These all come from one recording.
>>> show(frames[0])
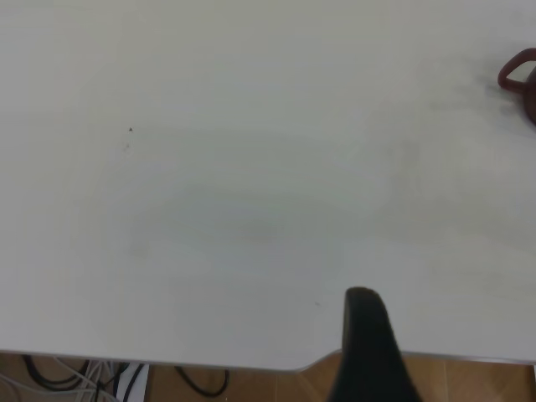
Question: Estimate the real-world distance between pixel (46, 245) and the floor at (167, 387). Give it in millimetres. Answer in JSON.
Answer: {"answer_mm": 833}

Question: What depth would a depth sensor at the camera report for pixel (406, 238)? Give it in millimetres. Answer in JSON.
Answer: {"answer_mm": 500}

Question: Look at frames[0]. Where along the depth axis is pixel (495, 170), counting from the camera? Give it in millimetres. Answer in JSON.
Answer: {"answer_mm": 536}

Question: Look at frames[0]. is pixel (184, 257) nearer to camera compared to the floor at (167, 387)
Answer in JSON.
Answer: {"answer": true}

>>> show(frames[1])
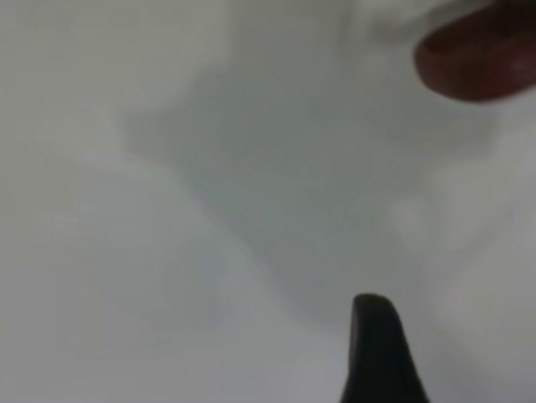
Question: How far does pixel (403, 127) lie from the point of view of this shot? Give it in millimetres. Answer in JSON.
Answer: {"answer_mm": 235}

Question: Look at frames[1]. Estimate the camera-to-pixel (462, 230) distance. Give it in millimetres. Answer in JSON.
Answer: {"answer_mm": 255}

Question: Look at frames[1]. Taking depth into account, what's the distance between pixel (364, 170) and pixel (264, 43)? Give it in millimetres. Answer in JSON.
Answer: {"answer_mm": 65}

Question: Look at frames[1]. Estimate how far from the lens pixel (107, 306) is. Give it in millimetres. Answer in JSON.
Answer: {"answer_mm": 276}

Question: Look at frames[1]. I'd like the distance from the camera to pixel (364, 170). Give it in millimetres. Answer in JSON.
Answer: {"answer_mm": 243}

